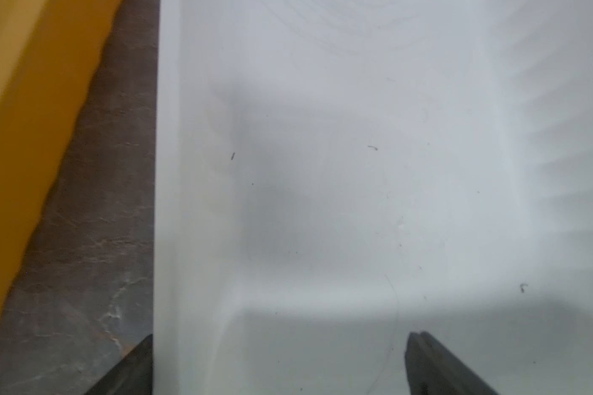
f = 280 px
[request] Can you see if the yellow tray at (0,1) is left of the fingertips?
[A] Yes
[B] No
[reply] [A] Yes
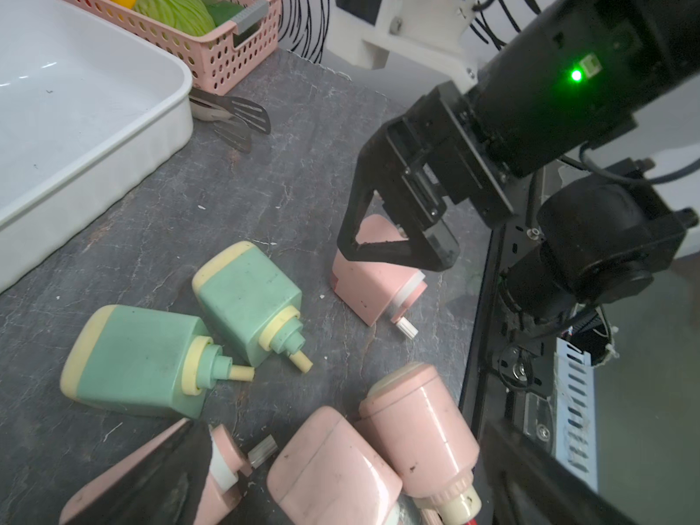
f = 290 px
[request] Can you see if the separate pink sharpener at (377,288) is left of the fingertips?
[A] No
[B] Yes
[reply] [A] No
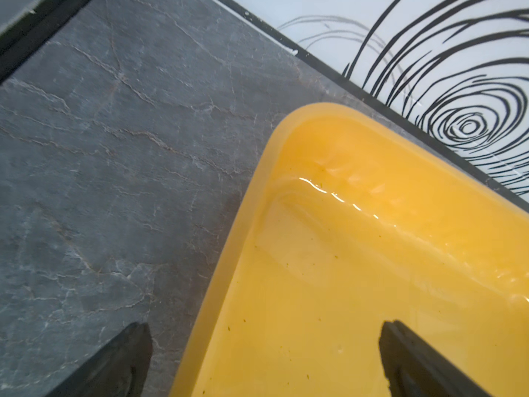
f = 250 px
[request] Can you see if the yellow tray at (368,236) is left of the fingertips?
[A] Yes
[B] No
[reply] [B] No
